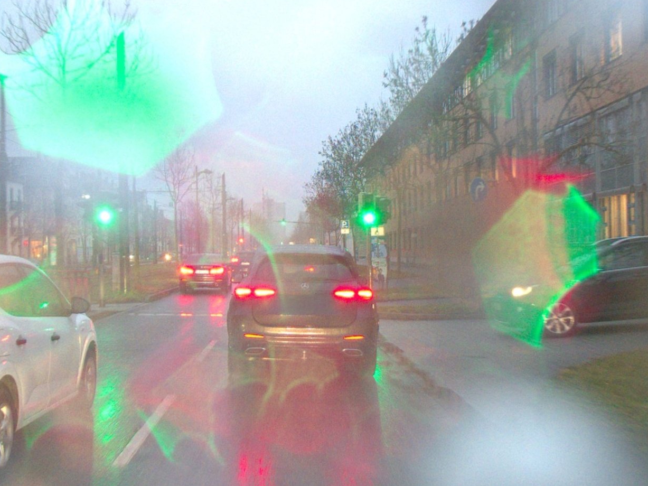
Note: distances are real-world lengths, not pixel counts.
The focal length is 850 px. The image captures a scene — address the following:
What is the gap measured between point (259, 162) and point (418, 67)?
37.4ft

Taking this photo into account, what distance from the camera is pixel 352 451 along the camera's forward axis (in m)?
9.46

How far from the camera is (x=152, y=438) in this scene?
23.2 feet

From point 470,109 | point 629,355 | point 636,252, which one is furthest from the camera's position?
point 470,109

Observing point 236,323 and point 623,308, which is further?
point 623,308

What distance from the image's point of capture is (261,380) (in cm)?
954

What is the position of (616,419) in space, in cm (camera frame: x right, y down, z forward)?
(235, 135, 691)

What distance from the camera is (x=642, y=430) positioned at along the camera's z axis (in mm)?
6607

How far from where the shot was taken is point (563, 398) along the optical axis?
26.0 ft

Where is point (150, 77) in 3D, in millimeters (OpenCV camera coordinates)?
(-4647, -4197, 22728)

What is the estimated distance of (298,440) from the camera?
950 cm

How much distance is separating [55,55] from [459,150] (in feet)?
35.1

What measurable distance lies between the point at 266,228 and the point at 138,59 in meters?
14.3

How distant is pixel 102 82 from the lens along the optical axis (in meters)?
23.3

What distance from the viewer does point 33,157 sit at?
52.3 ft

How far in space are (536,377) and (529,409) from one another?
8.01ft

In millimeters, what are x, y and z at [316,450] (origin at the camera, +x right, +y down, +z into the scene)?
(-90, 2201, 9468)

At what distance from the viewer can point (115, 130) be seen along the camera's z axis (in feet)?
108

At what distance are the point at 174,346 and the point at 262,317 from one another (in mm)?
1031

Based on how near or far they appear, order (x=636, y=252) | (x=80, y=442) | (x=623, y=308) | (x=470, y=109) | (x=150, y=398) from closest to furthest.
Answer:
(x=80, y=442) < (x=150, y=398) < (x=636, y=252) < (x=623, y=308) < (x=470, y=109)

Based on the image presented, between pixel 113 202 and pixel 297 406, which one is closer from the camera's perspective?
pixel 297 406

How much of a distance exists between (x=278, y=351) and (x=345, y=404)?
0.94 m

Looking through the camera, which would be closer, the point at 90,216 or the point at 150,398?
the point at 150,398
